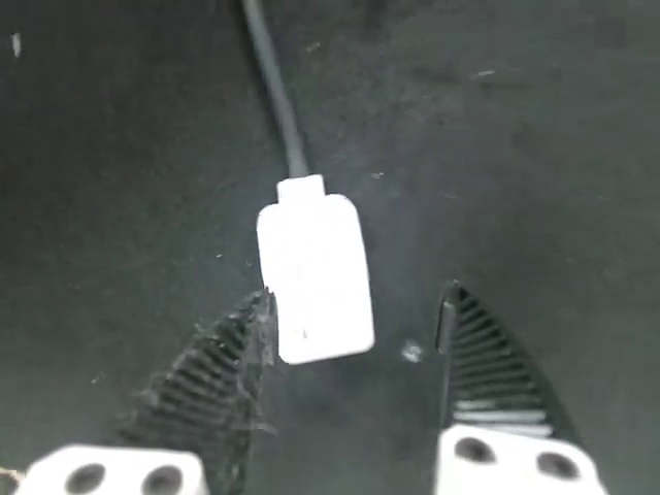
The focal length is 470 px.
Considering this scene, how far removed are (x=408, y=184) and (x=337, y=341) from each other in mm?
55

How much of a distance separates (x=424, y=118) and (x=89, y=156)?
101 millimetres

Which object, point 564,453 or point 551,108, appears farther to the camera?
point 551,108

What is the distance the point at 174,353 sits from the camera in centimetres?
16.0

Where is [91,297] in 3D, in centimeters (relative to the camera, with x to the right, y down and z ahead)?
(-7.4, 1.8, 15.0)

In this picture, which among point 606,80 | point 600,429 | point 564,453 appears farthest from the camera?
point 600,429

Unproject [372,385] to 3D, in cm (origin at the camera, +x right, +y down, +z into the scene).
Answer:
(1.8, 5.4, 17.6)

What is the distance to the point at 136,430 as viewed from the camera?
0.272 ft

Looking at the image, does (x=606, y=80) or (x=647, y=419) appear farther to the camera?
(x=647, y=419)

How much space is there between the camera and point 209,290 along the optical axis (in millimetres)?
154

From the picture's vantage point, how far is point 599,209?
165 mm

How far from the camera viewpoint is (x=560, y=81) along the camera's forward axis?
0.15 m

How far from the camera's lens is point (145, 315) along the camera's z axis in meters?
0.15

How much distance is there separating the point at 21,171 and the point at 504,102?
0.15m

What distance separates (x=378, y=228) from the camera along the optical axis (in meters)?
0.16

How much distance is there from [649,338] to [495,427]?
14.5cm

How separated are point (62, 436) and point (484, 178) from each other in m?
0.17

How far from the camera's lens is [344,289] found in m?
0.14

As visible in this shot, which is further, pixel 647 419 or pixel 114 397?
pixel 647 419

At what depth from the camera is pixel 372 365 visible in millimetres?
173

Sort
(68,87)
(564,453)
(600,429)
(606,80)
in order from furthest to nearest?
(600,429) → (606,80) → (68,87) → (564,453)

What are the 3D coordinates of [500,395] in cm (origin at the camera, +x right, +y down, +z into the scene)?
(3.3, 2.9, 8.9)
